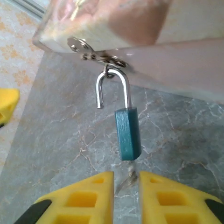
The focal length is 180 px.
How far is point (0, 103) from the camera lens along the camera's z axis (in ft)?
0.63

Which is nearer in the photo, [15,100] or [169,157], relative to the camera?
[169,157]

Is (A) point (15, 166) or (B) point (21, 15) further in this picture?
(B) point (21, 15)

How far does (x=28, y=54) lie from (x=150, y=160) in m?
0.68

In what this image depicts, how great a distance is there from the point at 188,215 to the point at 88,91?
21.7 cm

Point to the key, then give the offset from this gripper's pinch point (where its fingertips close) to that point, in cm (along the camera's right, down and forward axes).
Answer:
(124, 181), offset (0.2, 2.1, 5.1)

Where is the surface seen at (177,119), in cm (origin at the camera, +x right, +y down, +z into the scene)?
(4.6, 0.5, 12.4)

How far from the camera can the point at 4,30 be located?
0.64 metres

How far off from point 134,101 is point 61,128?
157mm

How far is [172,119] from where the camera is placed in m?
0.13

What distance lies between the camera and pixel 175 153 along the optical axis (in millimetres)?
116

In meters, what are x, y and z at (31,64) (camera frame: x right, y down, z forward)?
(-0.288, -0.171, 0.679)

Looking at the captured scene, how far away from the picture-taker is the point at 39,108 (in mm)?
438

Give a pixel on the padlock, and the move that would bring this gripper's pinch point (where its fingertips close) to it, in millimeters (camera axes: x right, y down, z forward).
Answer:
(128,133), offset (0, -24, -8)

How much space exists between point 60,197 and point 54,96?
0.33 meters

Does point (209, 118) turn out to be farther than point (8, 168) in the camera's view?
No

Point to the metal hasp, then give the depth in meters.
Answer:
[92, 56], 0.099 meters

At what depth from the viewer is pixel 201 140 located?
10.5cm

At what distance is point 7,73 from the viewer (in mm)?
630

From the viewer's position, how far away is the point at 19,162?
42.2 centimetres
